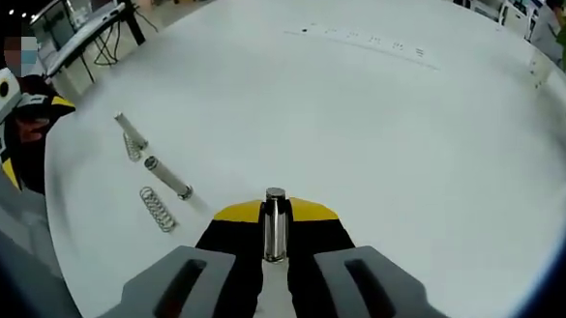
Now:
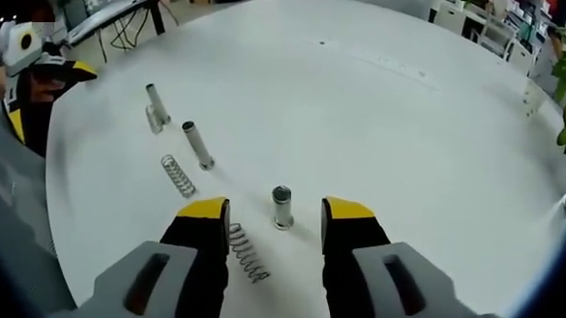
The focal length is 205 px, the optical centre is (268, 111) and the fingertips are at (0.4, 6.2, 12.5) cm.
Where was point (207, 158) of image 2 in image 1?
[183, 188]
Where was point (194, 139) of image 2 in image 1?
[163, 174]
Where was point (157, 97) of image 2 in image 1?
[129, 125]
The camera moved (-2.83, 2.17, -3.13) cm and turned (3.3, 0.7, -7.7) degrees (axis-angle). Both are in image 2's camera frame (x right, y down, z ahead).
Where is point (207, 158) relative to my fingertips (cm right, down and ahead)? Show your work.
Match in image 1: (183, 188)
Lens distortion: too large to triangulate
Estimated depth ≈ 18.8 cm
Right of the camera ≈ -5.9 cm
Down from the camera ≈ 4.5 cm
From the fingertips = (right, down, depth) - fingertips = (-5.9, 4.5, 18.8) - (0.4, 6.2, 12.5) = (-6.3, -1.7, 6.3) cm
Between the fingers? no
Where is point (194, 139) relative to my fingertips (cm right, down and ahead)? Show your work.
Match in image 1: (163, 174)
Lens distortion: too large to triangulate
Estimated depth ≈ 16.9 cm
Right of the camera ≈ -6.4 cm
Down from the camera ≈ 2.5 cm
From the fingertips = (right, down, depth) - fingertips = (-6.4, 2.5, 16.9) - (0.4, 6.2, 12.5) = (-6.8, -3.7, 4.4) cm
Between the fingers? no
